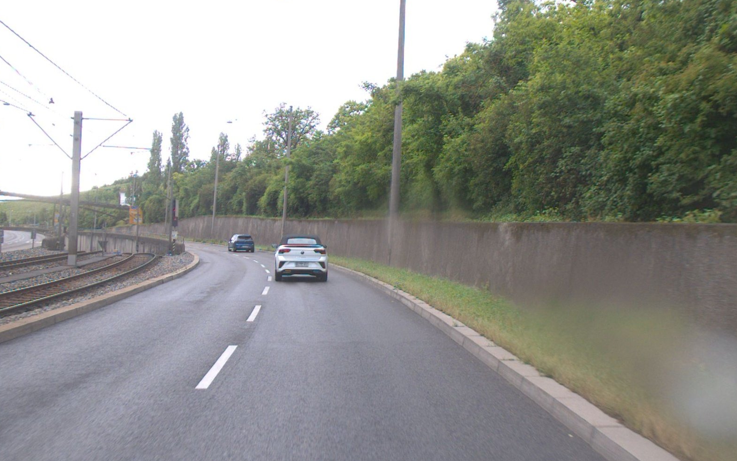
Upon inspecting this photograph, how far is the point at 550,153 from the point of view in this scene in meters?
15.2

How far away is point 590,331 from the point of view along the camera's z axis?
9556 mm

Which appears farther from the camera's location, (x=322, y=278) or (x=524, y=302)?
(x=322, y=278)

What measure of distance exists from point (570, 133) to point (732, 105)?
5613mm

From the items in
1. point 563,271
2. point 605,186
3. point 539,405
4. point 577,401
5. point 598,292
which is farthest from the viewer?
point 605,186

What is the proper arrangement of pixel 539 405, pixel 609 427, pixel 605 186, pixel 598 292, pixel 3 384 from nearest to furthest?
pixel 609 427, pixel 539 405, pixel 3 384, pixel 598 292, pixel 605 186

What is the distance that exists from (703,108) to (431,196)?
67.0 ft

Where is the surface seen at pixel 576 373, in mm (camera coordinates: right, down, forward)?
(1935, 1265, 7062)

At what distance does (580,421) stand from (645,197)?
831 centimetres

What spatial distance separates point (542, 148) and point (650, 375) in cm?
1012

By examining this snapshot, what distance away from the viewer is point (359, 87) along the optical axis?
36402 mm

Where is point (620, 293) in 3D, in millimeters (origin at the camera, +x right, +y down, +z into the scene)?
(3061, 735, 9233)

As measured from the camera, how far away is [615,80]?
13.8 metres

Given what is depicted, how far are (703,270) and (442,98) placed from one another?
2066 centimetres

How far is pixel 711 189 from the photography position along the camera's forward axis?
10.4m

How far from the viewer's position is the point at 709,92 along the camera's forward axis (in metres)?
9.93

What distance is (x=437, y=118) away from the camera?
27740 millimetres

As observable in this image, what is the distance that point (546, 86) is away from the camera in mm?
14785

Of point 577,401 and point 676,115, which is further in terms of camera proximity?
point 676,115

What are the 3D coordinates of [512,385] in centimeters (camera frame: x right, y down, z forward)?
(148, 151, 778)

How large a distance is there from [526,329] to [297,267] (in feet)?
49.1

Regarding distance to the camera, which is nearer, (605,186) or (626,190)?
(626,190)

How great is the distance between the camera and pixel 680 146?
1059cm
